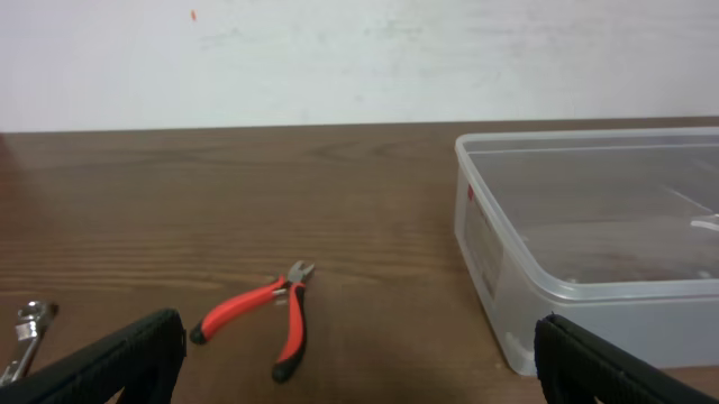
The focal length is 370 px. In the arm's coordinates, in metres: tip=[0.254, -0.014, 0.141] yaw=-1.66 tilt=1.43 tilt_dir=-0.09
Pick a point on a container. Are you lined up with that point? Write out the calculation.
Container: at (588, 219)
Where the gripper would land if lowered vertically: below the image
Gap right in the image ≈ 0.233 m
Gap up in the image ≈ 0.242 m
Image right, in the arm's axes = (cos(yaw), sin(yaw)) = (cos(-1.66), sin(-1.66)) = (-0.089, -0.996)
Image up, in the arm's axes = (-sin(yaw), cos(yaw)) = (0.996, -0.089)
Move = gap right * image right + gap up * image up = 0.233 * (-0.089, -0.996) + 0.242 * (0.996, -0.089) = (0.220, -0.254) m
Goal = tip + move = (0.254, -0.014) + (0.220, -0.254) = (0.474, -0.268) m
Distance to move = sqrt(0.220^2 + (-0.254)^2) = 0.336 m
Lined up (within 0.02 m)? 0.336 >= 0.02, so no
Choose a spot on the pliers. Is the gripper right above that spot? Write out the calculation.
Pliers: at (236, 306)
Where the gripper would land if lowered vertically: below the image
Gap right in the image ≈ -0.099 m
Gap up in the image ≈ 0.130 m
Image right, in the arm's axes = (cos(yaw), sin(yaw)) = (cos(-1.66), sin(-1.66)) = (-0.089, -0.996)
Image up, in the arm's axes = (-sin(yaw), cos(yaw)) = (0.996, -0.089)
Move = gap right * image right + gap up * image up = -0.099 * (-0.089, -0.996) + 0.130 * (0.996, -0.089) = (0.138, 0.087) m
Goal = tip + move = (0.254, -0.014) + (0.138, 0.087) = (0.392, 0.073) m
Distance to move = sqrt(0.138^2 + 0.087^2) = 0.163 m
Lined up (within 0.02 m)? 0.163 >= 0.02, so no
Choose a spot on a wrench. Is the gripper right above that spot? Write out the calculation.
Wrench: at (36, 314)
Where the gripper would land if lowered vertically: below the image
Gap right in the image ≈ -0.252 m
Gap up in the image ≈ 0.121 m
Image right, in the arm's axes = (cos(yaw), sin(yaw)) = (cos(-1.66), sin(-1.66)) = (-0.089, -0.996)
Image up, in the arm's axes = (-sin(yaw), cos(yaw)) = (0.996, -0.089)
Move = gap right * image right + gap up * image up = -0.252 * (-0.089, -0.996) + 0.121 * (0.996, -0.089) = (0.143, 0.240) m
Goal = tip + move = (0.254, -0.014) + (0.143, 0.240) = (0.397, 0.226) m
Distance to move = sqrt(0.143^2 + 0.240^2) = 0.279 m
Lined up (within 0.02 m)? 0.279 >= 0.02, so no
